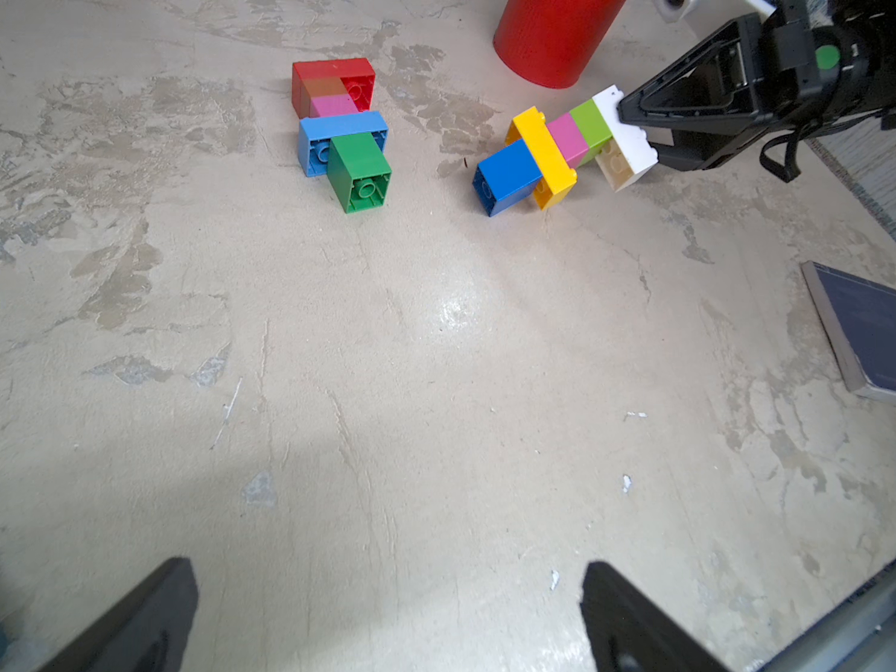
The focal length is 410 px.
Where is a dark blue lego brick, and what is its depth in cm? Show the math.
Pixel: (505, 179)
Endpoints: (493, 155), (518, 200)
Size in the image = √((518 − 493)² + (200 − 155)²) = 51 px
True size ≈ 3.7 cm
Distance from the camera = focal length × true size / size in the image = 410 × 3.7 / 51 = 29.7 cm
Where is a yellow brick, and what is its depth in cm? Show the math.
Pixel: (530, 129)
Endpoints: (516, 116), (562, 197)
Size in the image = √((562 − 516)² + (197 − 116)²) = 93 px
True size ≈ 6.9 cm
Distance from the camera = focal length × true size / size in the image = 410 × 6.9 / 93 = 30.4 cm
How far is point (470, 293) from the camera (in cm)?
29.3
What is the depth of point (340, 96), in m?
0.302
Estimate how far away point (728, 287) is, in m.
0.362
